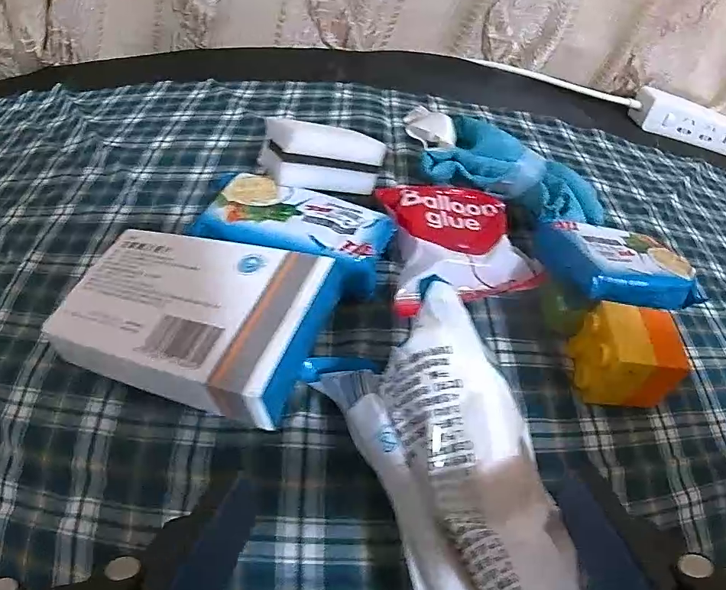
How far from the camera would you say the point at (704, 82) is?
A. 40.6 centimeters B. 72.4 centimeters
A
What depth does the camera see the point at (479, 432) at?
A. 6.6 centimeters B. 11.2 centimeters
B
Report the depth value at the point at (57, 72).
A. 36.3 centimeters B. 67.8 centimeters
A
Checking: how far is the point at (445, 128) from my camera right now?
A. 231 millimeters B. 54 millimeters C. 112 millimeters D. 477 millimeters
A
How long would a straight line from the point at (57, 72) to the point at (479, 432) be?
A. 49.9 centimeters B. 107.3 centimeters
A
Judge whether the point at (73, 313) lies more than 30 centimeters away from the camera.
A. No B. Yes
A
